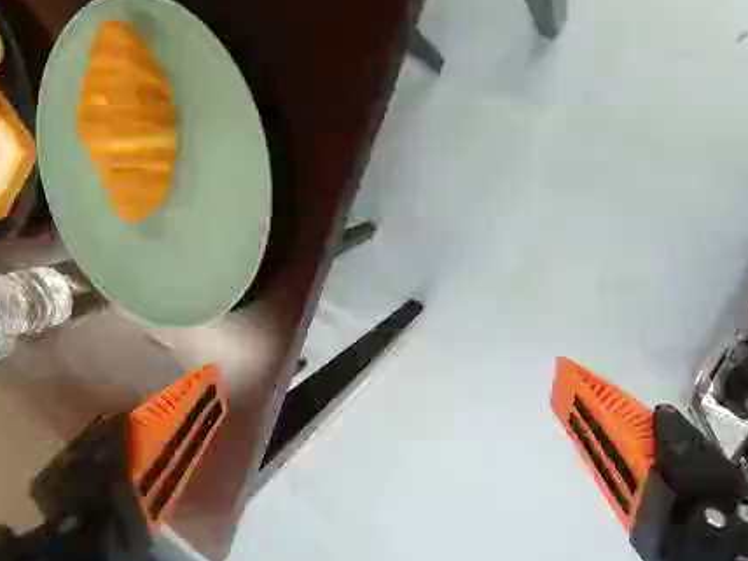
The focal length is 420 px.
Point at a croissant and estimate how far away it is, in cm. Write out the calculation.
Pixel: (123, 114)
Opposite edges: (126, 23), (126, 221)
Apparent size = 221 − 23 = 198 px
Actual size ≈ 14.0 cm
Distance from the camera = focal length × actual size ÷ apparent size = 420 × 14.0 ÷ 198 = 29.7 cm
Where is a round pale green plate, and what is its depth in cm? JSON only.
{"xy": [179, 268], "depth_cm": 35.1}
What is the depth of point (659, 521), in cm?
11.2
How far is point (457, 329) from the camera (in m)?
1.035
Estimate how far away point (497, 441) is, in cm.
108.2
